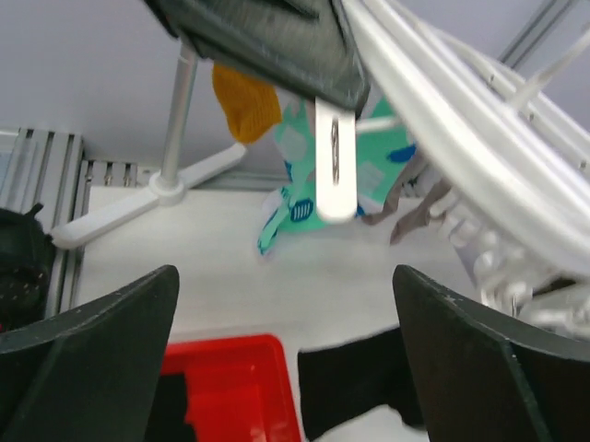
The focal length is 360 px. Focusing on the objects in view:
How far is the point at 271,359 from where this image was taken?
45.2cm

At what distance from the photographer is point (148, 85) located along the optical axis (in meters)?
0.579

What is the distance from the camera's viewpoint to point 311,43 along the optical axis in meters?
0.136

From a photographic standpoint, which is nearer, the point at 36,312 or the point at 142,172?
the point at 36,312

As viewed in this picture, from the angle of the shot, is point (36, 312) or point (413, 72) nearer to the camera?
point (413, 72)

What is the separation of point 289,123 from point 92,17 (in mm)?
306

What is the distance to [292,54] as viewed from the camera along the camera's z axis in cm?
13.4

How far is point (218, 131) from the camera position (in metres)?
0.681

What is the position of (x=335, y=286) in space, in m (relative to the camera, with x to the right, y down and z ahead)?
(0.069, 0.108, 0.623)

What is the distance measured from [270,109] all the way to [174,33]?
5.45 inches

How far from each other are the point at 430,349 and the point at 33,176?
0.630 metres

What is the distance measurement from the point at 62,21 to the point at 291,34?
50.5cm

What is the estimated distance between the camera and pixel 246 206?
658 millimetres

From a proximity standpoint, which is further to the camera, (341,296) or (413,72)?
(341,296)

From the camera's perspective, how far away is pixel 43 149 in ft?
1.901

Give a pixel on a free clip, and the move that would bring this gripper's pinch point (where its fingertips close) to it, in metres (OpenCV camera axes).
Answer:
(334, 161), offset (0.018, -0.043, -0.017)

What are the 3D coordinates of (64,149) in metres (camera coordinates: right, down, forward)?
(-0.382, -0.124, 0.594)

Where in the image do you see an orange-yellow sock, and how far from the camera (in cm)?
(244, 101), 29.2 cm

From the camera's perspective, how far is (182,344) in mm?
416
